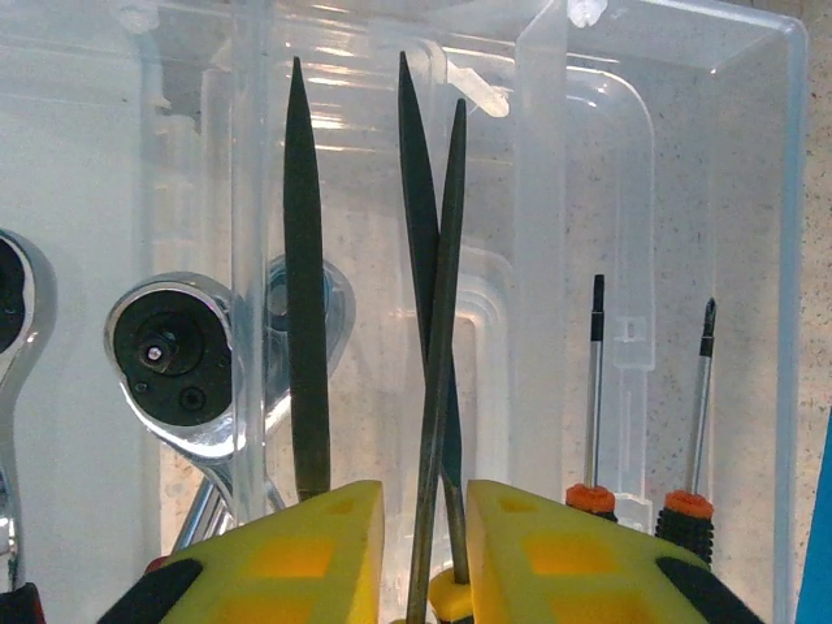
Query: Putting the ratchet at pixel 169,350 into the spot the thin dark file at pixel 441,326 currently occupies means moving it which way in the image, left or right?
Result: right
Query: Turned a quarter turn clockwise, would the ratchet at pixel 169,350 sit above the thin dark file at pixel 441,326 in the picture?
Result: yes
